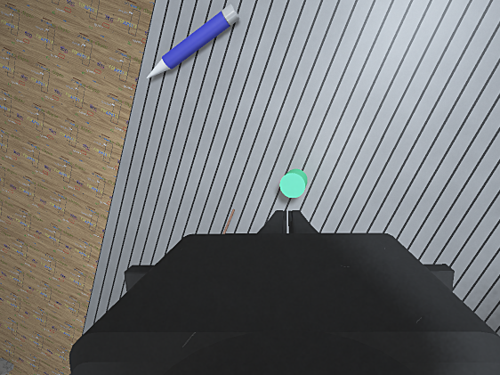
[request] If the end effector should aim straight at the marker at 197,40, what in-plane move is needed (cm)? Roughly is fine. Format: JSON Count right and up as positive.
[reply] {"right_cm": -10, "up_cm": 16}
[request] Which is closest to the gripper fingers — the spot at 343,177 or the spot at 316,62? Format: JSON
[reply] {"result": "spot at 343,177"}
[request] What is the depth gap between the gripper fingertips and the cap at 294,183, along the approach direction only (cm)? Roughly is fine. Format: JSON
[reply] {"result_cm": 11}
